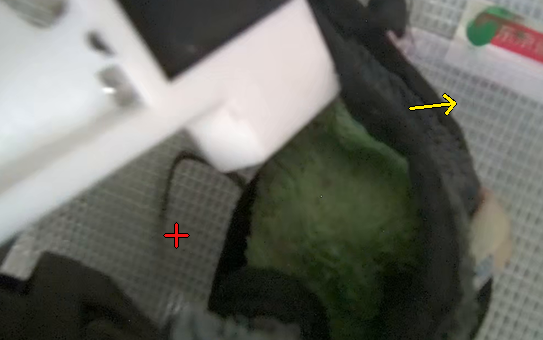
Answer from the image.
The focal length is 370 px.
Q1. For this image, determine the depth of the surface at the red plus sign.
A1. approximately 13.3 centimetres

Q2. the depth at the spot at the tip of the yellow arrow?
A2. approximately 10.7 centimetres

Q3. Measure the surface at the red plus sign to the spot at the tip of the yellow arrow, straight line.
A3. approximately 10.0 centimetres

